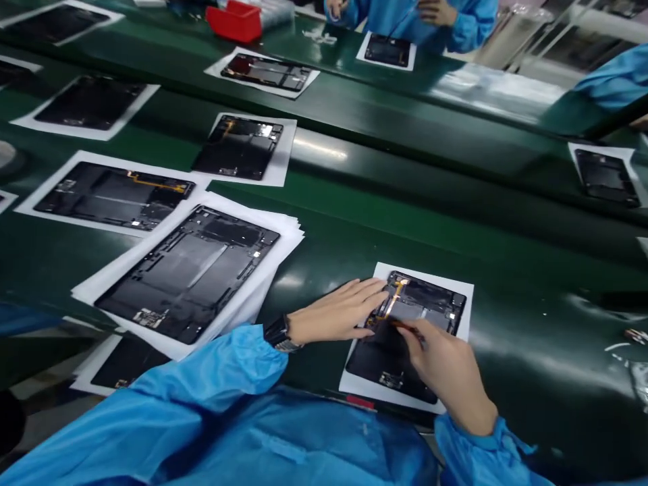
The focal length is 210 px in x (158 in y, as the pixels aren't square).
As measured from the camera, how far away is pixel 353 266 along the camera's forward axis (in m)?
0.400

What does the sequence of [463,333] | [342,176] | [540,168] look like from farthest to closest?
[540,168] → [342,176] → [463,333]

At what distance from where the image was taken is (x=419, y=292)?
1.283 ft

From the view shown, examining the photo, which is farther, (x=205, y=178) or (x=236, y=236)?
(x=205, y=178)

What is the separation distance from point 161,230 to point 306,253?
0.795 ft

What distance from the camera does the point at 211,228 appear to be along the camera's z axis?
346mm

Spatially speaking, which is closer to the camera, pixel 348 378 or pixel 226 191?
pixel 348 378

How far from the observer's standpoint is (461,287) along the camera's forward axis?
403 mm

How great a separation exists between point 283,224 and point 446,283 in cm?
34.3

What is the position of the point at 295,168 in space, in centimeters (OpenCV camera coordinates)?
(-6.8, -23.1, 49.7)

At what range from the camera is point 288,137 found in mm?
524

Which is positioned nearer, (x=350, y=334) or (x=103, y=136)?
(x=350, y=334)

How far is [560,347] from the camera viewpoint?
1.262ft

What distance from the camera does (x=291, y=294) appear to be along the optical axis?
381 millimetres

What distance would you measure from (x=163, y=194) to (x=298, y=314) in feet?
1.331

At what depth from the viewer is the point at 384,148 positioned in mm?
561

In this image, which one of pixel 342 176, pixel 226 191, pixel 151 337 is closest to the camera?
pixel 151 337

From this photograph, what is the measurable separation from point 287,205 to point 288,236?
122 mm

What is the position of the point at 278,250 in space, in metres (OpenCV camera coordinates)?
(-0.075, 0.017, 0.341)

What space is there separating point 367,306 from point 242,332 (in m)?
0.186

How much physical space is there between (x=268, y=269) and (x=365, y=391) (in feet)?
0.969

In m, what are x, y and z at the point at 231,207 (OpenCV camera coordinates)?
(-0.161, -0.082, 0.365)

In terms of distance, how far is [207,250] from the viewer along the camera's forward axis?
33.0 centimetres
